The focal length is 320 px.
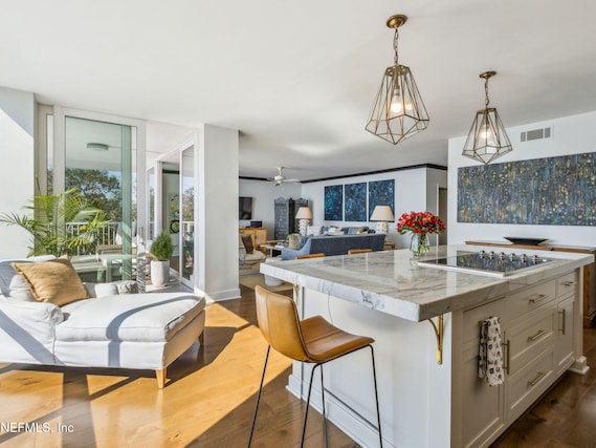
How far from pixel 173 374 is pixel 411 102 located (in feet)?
8.31

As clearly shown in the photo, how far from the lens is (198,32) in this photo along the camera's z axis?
86.9 inches

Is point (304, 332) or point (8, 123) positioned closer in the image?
point (304, 332)

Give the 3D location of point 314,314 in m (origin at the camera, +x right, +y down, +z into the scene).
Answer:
(0.11, 0.59, 2.11)

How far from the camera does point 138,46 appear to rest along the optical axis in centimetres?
239

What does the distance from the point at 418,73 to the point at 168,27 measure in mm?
2049

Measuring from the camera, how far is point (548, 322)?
2.10 meters

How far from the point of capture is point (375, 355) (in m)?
1.70

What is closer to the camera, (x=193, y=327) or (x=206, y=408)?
(x=206, y=408)

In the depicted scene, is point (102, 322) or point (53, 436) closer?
point (53, 436)

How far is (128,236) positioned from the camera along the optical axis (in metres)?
3.98

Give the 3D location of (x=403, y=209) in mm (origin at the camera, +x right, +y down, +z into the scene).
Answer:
(2597, -359, 7871)

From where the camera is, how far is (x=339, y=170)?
849cm

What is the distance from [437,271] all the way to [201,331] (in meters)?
2.02

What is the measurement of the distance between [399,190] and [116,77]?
6.60 metres

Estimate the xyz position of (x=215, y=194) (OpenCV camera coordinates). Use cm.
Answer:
(-114, -40, 439)

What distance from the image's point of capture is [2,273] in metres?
2.33

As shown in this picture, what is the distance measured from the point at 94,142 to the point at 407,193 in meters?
6.48

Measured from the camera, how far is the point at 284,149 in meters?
5.93

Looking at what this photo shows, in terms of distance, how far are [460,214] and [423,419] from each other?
4.23 metres

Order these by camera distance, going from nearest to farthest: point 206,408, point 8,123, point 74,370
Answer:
point 206,408 → point 74,370 → point 8,123

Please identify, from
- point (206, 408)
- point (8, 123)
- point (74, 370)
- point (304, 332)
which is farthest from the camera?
point (8, 123)

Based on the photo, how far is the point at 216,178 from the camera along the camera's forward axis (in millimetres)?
4398
